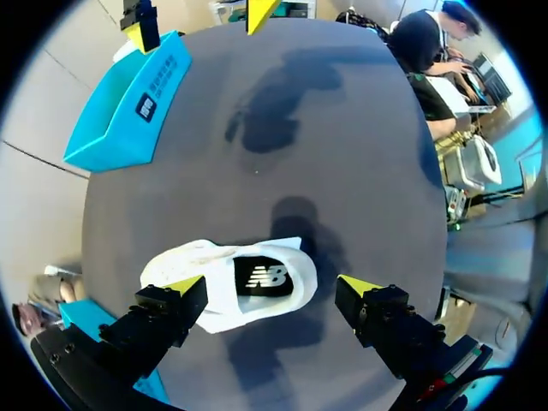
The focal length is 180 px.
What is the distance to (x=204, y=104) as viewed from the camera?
0.335 metres

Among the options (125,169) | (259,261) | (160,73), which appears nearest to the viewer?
(259,261)

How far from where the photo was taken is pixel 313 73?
32.5 cm

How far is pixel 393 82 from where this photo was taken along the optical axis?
0.307 m

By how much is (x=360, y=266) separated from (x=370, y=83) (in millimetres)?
411

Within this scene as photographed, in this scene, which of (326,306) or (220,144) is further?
(220,144)

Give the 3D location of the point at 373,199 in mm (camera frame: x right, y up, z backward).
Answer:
(172, 17, -273)

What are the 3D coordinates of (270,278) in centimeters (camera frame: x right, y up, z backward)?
(-0.3, -9.1, -22.8)

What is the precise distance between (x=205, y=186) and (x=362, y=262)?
11.67 inches

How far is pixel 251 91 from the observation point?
328 mm

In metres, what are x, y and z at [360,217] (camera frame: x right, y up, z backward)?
(0.144, -0.012, -0.271)

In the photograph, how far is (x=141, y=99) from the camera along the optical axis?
0.245 m

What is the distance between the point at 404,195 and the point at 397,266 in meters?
0.129

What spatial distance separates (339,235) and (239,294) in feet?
0.574

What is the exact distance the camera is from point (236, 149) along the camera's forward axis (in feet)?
1.009

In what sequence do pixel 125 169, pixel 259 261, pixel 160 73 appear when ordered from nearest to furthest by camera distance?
pixel 259 261 < pixel 160 73 < pixel 125 169

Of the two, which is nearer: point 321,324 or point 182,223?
point 321,324

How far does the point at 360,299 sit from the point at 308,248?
7.90 inches

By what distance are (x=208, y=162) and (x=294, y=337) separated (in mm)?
344

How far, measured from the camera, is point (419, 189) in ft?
0.872

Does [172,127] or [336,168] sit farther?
[172,127]

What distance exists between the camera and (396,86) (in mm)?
305

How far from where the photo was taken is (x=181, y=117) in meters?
0.336
